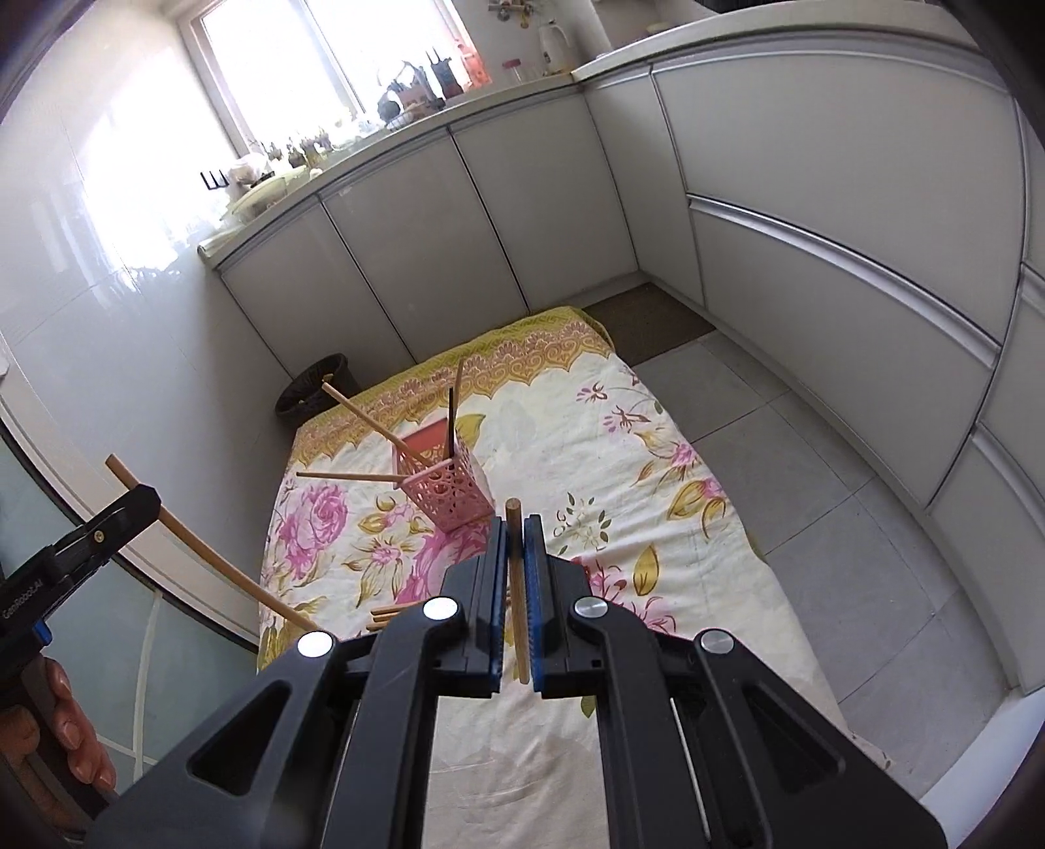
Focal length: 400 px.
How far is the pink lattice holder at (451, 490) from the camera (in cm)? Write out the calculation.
Real size ≈ 11.8 cm
Edge pixels: (417, 430), (462, 524)
Size in the image = sqrt((462 - 417)^2 + (524 - 430)^2) = 104 px
Distance from the camera = focal length * real size / size in the image = 400 * 11.8 / 104 = 45.4 cm
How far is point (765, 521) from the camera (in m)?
0.610
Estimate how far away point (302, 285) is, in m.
1.026
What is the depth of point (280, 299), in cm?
103.0
